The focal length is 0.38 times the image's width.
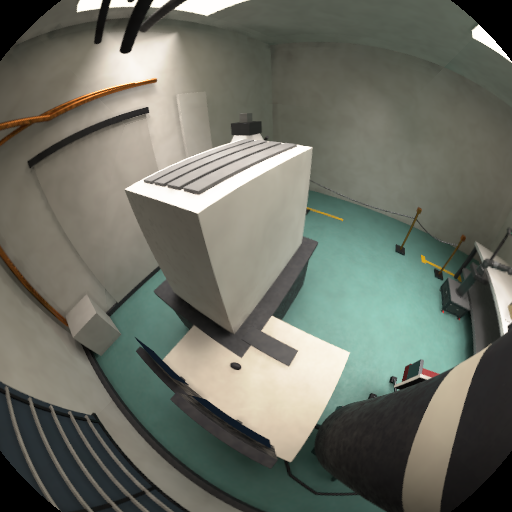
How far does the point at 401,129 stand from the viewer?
2396mm

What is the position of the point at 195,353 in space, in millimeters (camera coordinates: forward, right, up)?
(1201, -426, -686)

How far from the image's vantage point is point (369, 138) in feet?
9.60

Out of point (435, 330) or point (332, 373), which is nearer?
point (332, 373)

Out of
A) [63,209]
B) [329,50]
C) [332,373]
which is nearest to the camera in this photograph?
[332,373]

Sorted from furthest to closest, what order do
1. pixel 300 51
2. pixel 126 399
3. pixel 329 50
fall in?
pixel 300 51 > pixel 329 50 > pixel 126 399

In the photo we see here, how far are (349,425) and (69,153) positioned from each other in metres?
2.96

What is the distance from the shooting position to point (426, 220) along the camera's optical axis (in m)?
3.10

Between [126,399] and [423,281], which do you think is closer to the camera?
[126,399]

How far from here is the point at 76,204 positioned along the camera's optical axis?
1.36m

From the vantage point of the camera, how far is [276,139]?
13.480 ft

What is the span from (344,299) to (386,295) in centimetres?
68.7

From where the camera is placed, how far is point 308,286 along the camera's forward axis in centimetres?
247.2

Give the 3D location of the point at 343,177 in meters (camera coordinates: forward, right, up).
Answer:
(3.821, 1.972, 1.769)

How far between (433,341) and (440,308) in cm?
65.6

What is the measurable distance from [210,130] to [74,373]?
3.64 metres

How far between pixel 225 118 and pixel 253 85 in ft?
3.63

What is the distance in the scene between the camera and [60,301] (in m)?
1.44

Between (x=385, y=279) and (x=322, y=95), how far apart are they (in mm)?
3699

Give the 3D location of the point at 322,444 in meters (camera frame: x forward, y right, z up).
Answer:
(0.717, 0.398, -1.128)

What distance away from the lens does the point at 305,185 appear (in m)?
1.45

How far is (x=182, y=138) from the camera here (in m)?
2.23

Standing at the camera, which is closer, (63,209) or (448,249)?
(63,209)
